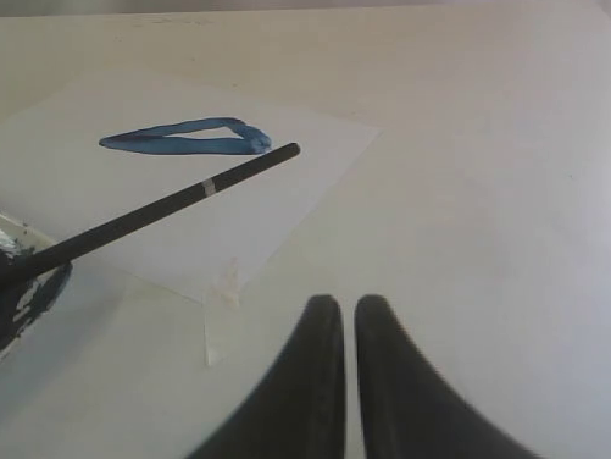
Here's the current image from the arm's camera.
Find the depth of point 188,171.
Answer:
around 44.9 cm
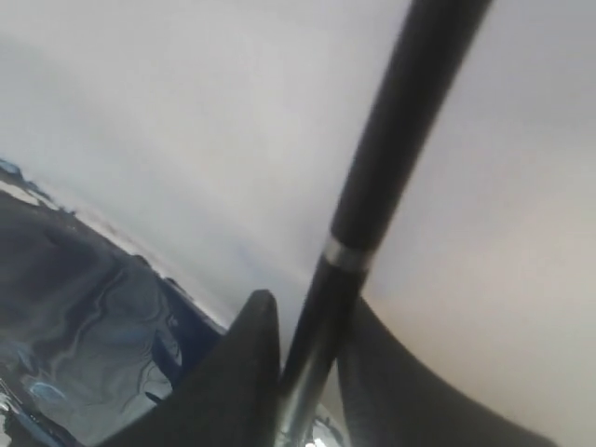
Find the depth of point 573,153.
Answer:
around 9.3 cm
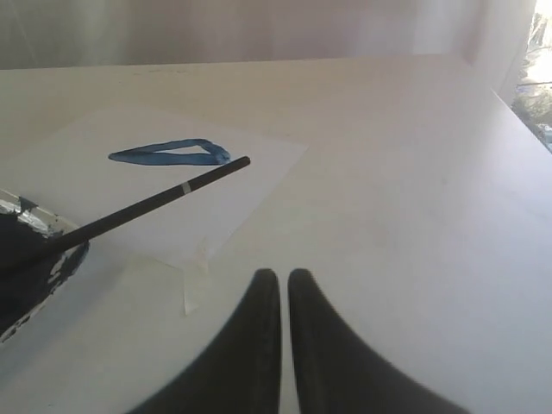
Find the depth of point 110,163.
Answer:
around 47.2 cm
